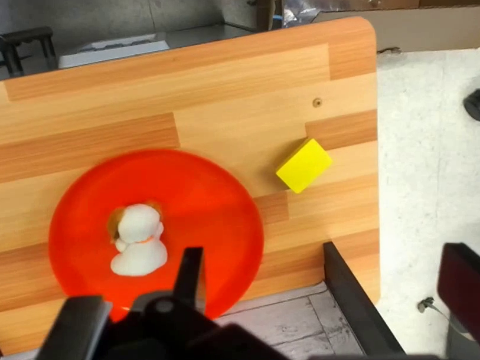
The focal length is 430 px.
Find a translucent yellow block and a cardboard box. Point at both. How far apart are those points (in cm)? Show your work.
Translucent yellow block: pixel (310, 160), depth ≈ 36.4 cm
Cardboard box: pixel (420, 25), depth ≈ 60.4 cm
Offset in the image plane ≈ 28.6 cm
Depth offset = 60.4 - 36.4 = 24.0 cm
Total distance = √(offset in the image plane² + depth offset²) = √(28.6² + 24.0²) = 37.3 cm
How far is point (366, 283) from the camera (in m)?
0.44
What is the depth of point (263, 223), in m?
0.40
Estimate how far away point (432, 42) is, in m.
0.68
